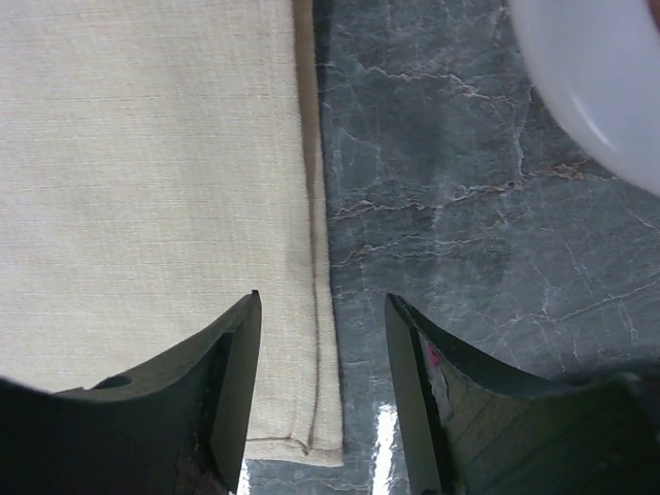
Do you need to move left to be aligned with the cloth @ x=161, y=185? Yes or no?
Yes.
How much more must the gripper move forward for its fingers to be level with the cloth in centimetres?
Approximately 4.9 cm.
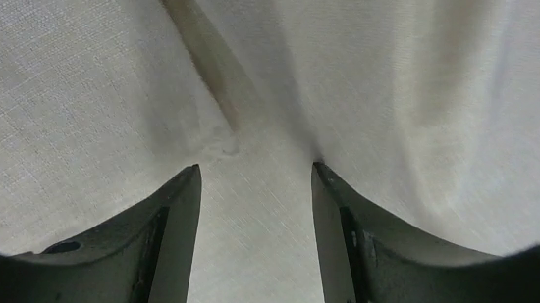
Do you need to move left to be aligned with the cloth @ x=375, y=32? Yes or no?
No.
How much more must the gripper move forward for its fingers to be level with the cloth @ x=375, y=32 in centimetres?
Approximately 4.9 cm.
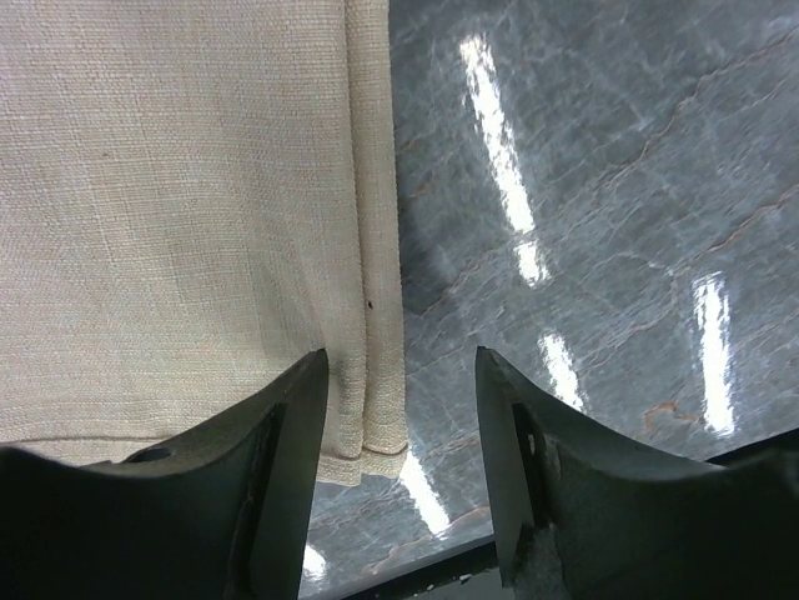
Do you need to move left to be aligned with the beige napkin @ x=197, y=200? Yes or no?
Yes.
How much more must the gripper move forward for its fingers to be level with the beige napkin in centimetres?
Approximately 2.6 cm.
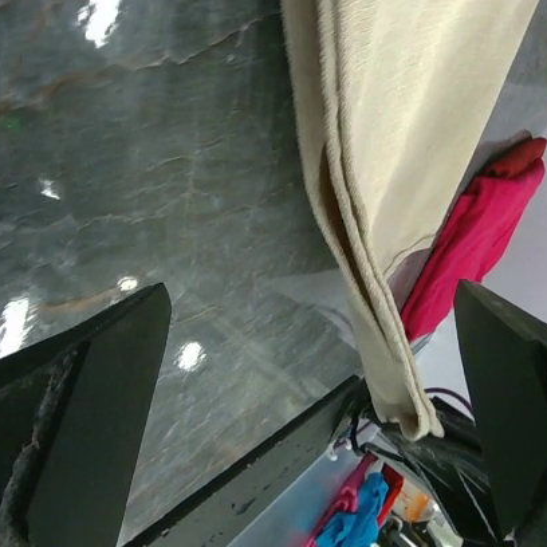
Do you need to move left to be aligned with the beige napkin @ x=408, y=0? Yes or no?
No.
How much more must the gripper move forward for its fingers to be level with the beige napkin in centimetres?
Approximately 10.4 cm.
